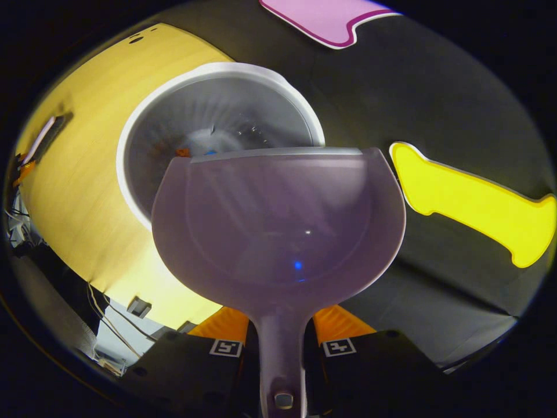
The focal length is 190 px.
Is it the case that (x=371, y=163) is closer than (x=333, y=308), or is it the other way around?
(x=333, y=308)

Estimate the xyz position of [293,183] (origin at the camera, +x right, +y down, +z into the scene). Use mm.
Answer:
(14, -26, 165)

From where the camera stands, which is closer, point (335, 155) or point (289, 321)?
point (289, 321)

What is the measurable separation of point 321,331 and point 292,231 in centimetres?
10.0

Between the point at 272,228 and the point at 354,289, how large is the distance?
9.1cm

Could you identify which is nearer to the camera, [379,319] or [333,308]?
[333,308]

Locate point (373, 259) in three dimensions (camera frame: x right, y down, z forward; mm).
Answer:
(72, 43, 123)

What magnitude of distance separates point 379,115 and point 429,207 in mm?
182

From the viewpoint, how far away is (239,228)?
0.164 m

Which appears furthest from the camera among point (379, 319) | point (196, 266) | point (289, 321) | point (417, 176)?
point (379, 319)

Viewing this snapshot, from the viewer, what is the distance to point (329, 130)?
302 mm

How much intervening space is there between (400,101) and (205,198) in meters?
0.248

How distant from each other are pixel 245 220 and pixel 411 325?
2.092ft

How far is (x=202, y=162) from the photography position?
16.6cm

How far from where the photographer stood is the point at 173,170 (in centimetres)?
15.0

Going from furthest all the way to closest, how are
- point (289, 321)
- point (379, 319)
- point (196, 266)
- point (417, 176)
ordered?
point (379, 319)
point (417, 176)
point (196, 266)
point (289, 321)

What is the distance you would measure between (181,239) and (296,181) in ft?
0.383

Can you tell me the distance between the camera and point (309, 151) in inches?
6.50

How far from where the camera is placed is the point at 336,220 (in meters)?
0.162

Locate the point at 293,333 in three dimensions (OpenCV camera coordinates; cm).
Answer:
(0.9, 7.9, 8.2)

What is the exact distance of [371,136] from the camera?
23.9 cm

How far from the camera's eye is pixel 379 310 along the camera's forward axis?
0.450 metres

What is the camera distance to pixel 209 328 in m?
0.080
